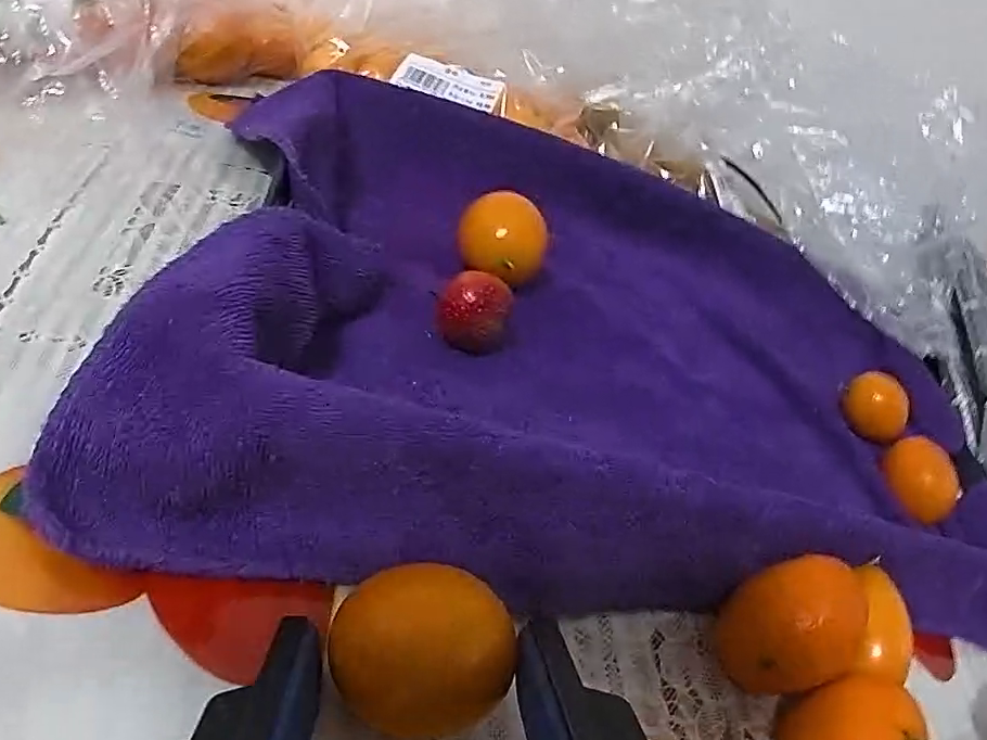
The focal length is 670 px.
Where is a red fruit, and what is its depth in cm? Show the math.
Position in the image: (474, 310)
Edges: (458, 349), (486, 272)
Span in pixels = sqrt((486 - 458)**2 + (349 - 272)**2) = 82 px
True span ~ 2.4 cm
Depth = focal length * true span / span in pixels = 670 * 2.4 / 82 = 19.6 cm
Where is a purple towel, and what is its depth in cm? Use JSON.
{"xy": [602, 408], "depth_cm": 20.4}
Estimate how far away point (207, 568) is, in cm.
12.9
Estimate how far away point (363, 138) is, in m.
0.25
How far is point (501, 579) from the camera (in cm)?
14.6
